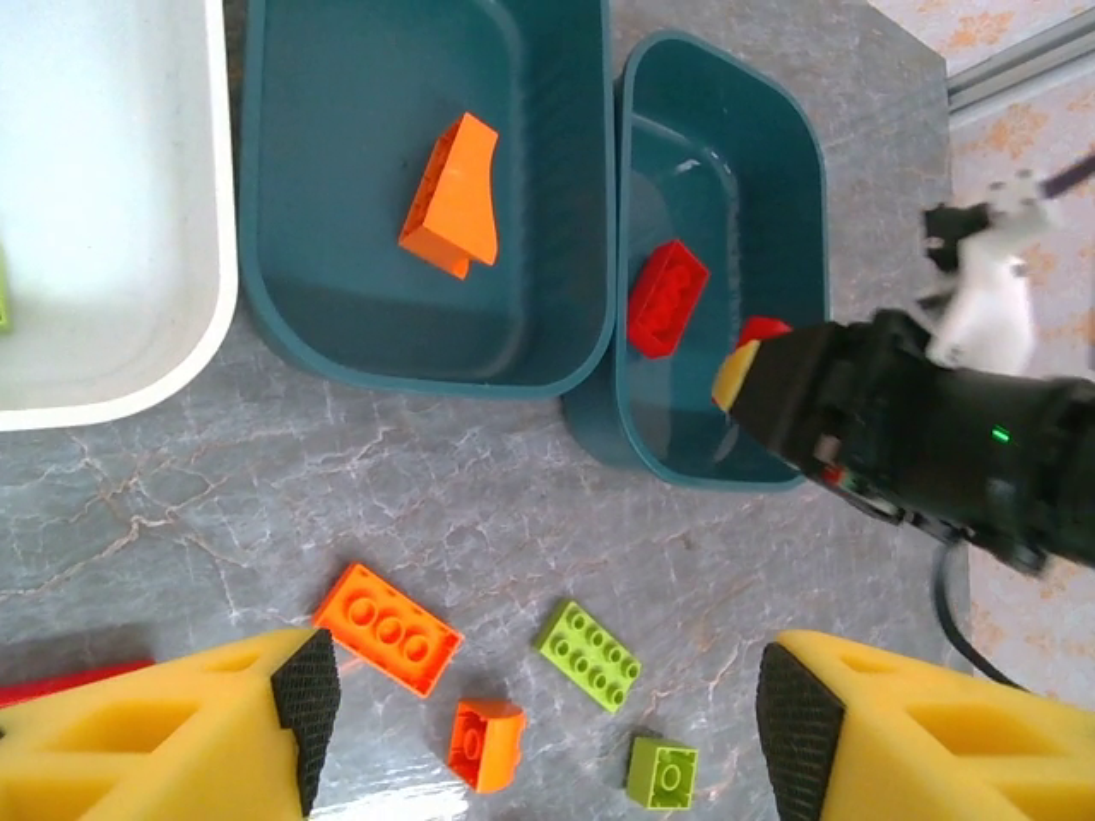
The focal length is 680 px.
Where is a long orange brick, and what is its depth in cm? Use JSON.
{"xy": [387, 628], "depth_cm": 30.3}
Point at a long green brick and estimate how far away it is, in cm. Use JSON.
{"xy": [591, 654], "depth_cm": 36.1}
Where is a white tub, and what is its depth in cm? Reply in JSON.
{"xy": [103, 206], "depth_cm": 26.0}
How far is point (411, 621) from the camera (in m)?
0.308
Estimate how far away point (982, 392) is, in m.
0.227
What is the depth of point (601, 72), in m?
0.327
